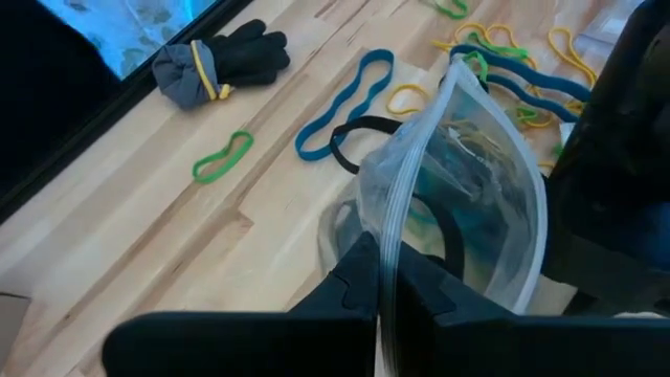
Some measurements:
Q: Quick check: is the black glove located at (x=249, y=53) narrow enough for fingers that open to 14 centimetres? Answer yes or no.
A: yes
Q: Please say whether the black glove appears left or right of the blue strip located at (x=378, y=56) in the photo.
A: left
